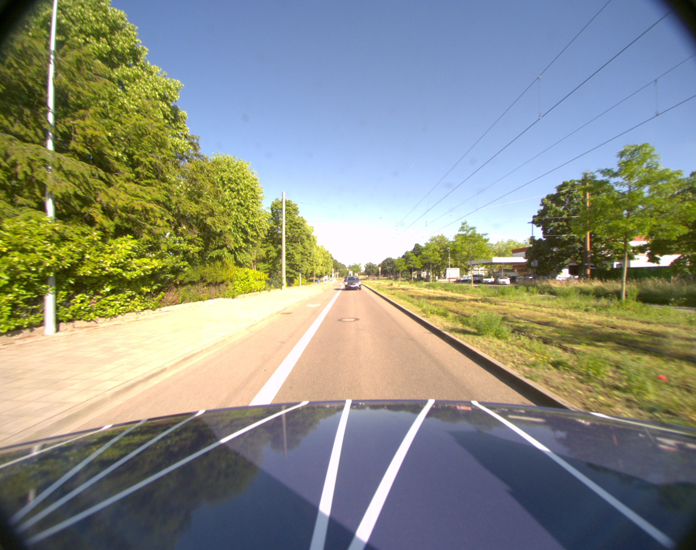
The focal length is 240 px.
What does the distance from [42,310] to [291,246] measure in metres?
24.1

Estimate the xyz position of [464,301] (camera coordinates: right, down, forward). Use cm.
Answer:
(752, 155, 1602)

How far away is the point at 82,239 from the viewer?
6675mm

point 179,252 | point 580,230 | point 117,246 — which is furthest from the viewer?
point 580,230

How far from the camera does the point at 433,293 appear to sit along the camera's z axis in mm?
23299

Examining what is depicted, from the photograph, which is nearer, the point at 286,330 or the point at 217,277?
the point at 286,330

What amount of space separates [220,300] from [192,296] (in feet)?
7.75

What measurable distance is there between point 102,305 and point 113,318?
0.61 m

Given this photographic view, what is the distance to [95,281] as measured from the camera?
672 cm

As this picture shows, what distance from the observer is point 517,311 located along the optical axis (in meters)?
11.3

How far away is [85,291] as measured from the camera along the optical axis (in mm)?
6891

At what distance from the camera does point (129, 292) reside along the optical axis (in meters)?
7.94

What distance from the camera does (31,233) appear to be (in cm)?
528

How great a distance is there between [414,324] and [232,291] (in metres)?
12.0

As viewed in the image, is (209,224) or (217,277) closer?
(209,224)

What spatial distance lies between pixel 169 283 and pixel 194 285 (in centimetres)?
187

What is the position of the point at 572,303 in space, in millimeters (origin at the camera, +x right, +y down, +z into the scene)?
(11231, 1274, 12300)

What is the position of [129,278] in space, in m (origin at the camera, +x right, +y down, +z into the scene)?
(-6.67, 0.03, 7.41)

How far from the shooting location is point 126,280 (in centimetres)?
737

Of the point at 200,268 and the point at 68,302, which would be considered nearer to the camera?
the point at 68,302

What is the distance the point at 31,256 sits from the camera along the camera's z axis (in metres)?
5.19

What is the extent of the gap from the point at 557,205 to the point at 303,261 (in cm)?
3140

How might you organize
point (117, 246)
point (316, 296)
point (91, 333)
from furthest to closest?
point (316, 296)
point (117, 246)
point (91, 333)
